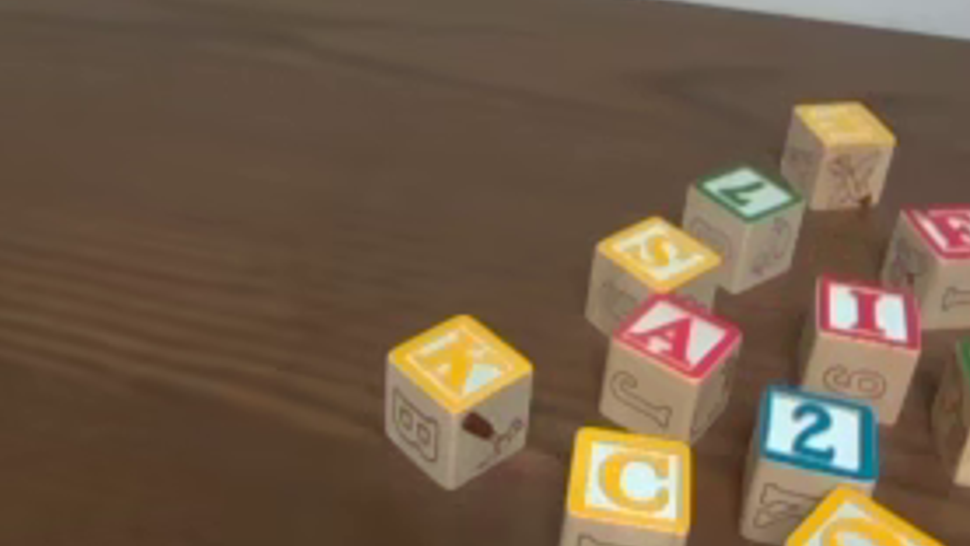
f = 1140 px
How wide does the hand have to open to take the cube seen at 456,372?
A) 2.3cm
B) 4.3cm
B
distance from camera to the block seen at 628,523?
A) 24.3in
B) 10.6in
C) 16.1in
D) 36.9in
B
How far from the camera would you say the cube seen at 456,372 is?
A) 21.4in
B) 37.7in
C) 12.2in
C
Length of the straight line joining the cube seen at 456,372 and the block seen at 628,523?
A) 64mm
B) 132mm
A
